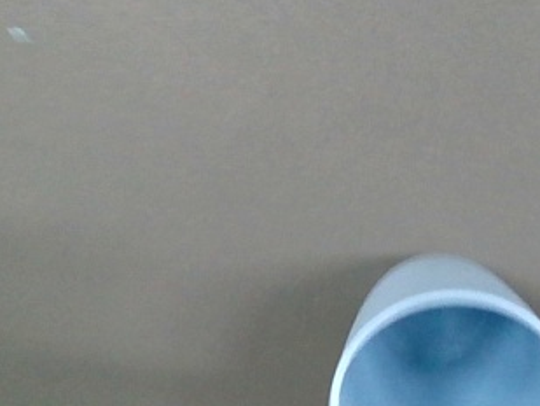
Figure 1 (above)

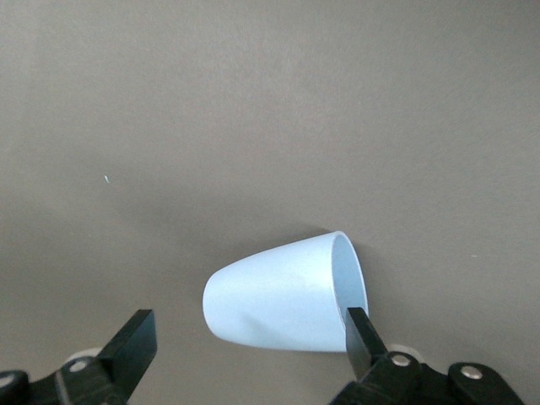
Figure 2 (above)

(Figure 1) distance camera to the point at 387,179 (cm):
29.7
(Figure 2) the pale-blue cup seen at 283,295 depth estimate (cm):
19.6
